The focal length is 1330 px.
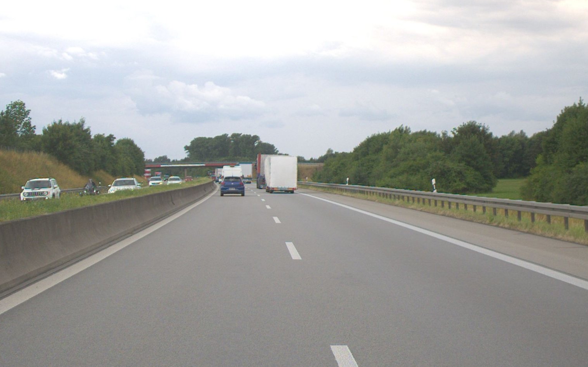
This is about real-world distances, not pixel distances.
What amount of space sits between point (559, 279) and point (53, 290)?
7.04 metres

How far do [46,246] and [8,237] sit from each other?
276 centimetres

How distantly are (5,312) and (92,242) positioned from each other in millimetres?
10761

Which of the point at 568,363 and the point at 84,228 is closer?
the point at 568,363

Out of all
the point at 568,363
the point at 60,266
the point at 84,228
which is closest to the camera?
the point at 568,363

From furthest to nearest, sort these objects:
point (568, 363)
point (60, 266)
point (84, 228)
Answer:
point (84, 228) → point (60, 266) → point (568, 363)

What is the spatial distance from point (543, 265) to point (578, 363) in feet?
36.3

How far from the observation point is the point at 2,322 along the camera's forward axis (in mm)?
13265

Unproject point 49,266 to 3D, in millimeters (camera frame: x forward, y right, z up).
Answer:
(19712, -3622, -1222)

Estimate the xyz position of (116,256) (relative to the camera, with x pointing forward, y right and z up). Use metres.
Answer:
(23.81, -3.18, -1.29)

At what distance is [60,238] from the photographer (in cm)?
2199

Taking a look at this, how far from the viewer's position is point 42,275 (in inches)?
753

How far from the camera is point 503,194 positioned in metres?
43.8

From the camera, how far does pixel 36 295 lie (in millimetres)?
16177

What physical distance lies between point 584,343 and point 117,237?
17.8 meters

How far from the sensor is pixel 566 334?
12.4 metres

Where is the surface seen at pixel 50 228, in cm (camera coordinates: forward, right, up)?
(2112, -387, -72)

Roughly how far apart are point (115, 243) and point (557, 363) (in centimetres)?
1832

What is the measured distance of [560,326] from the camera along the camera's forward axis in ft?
43.1

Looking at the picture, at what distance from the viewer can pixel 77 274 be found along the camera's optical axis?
19323 mm

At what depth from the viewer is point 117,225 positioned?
3007 centimetres

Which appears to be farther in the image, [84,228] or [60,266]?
[84,228]
